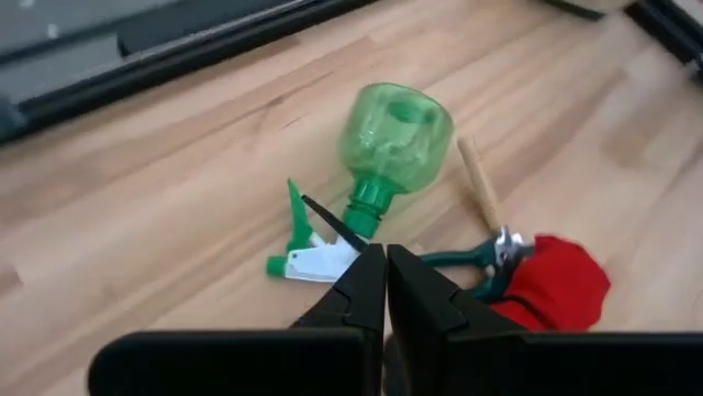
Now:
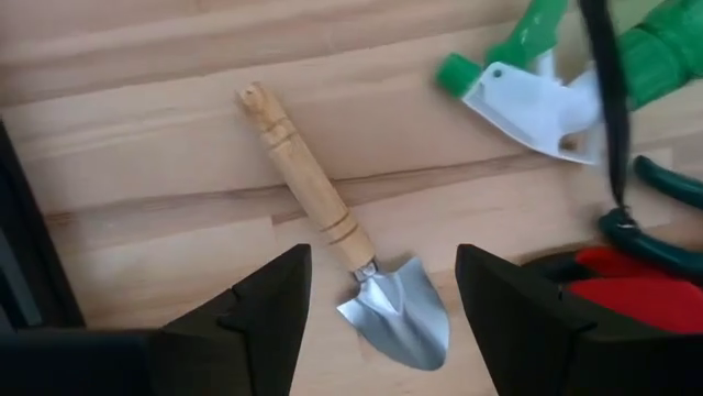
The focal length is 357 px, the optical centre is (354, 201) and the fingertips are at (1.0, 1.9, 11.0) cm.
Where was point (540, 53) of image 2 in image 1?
[310, 236]
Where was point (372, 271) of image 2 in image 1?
out of view
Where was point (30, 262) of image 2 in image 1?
out of view
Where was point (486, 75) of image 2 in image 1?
[289, 259]
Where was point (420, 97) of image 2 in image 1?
[265, 286]
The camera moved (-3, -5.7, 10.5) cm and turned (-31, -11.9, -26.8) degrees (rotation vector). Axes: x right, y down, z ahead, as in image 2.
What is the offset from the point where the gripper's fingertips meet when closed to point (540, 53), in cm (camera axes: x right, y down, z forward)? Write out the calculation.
In image 1: (310, 236)
Lens distortion: small
Without the rotation = (310, 236) rotated by (31, 11.9, 26.8) degrees = (420, 30)
Shift in x = 420 − 540 = -120 px
Pixels from centre = 420 − 354 = 66 px
Depth = (focal length × move right − pixels from centre × move ahead) / shift = (357 × (-3) − 66 × 10.5) / (-120) = (-1071 − 693) / (-120) = -1764 / (-120) = 14.7 cm
Right of the camera ≈ 7.8 cm
Down from the camera ≈ -6.2 cm
From the fingertips = (right, down, depth) − fingertips = (7.8, -6.2, 14.7) − (1.0, 1.9, 11.0) = (6.8, -8.1, 3.7) cm
Would the fingertips close on that exact spot? no
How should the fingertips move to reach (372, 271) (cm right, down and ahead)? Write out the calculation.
In image 1: out of view, so can't triangulate
Estimated depth ≈ 17.1 cm
Right of the camera = (x − centre x) × depth / focal length = (372 − 354) × 17.1 / 357 = 0.9 cm
Down from the camera = (y − centre y) × depth / focal length = (271 − 201) × 17.1 / 357 = 3.4 cm
From the fingertips = (right, down, depth) − fingertips = (0.9, 3.4, 17.1) − (1.0, 1.9, 11.0) = (-0.1, 1.5, 6.1) cm
Would the fingertips close on that exact spot? no
